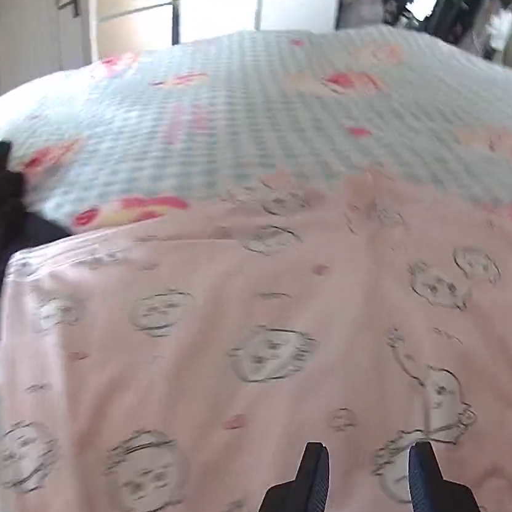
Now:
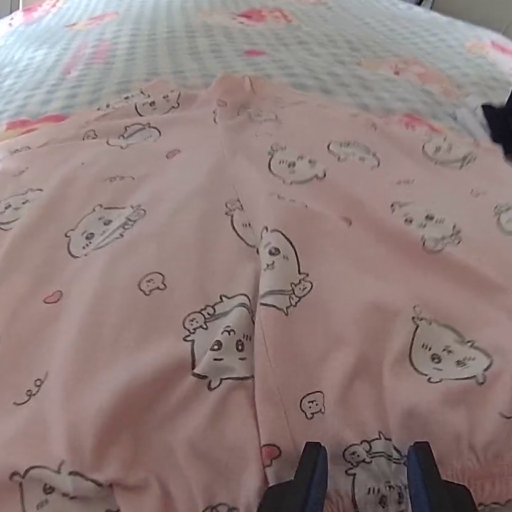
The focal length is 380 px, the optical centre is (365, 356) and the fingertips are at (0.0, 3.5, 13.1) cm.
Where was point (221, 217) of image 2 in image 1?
[385, 349]
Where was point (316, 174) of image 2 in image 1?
[453, 297]
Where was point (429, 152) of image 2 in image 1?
out of view
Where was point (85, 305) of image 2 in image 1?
[276, 437]
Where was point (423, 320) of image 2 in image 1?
out of view
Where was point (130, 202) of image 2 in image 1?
[294, 325]
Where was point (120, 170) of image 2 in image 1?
[271, 285]
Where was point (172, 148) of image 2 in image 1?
[318, 262]
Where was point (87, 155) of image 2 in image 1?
[229, 260]
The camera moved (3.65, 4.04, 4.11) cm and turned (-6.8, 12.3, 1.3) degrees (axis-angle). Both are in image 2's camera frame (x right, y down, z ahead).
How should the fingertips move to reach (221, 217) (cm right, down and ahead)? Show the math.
In image 1: (385, 349)
Lens distortion: too large to triangulate
Depth by eye: about 16.2 cm
Right of the camera: about -6.8 cm
Down from the camera: about -6.6 cm
Offset = (right, down, depth) - fingertips = (-6.8, -6.6, 16.2) - (0.0, 3.5, 13.1) = (-6.8, -10.1, 3.1) cm
If I closed now, would that point be between the fingertips? no
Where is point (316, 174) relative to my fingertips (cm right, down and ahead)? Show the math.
In image 1: (453, 297)
Lens distortion: too large to triangulate
Depth by eye: about 21.5 cm
Right of the camera: about -3.1 cm
Down from the camera: about -11.3 cm
Offset = (right, down, depth) - fingertips = (-3.1, -11.3, 21.5) - (0.0, 3.5, 13.1) = (-3.1, -14.8, 8.4) cm
If I closed now, would that point be between the fingertips? no
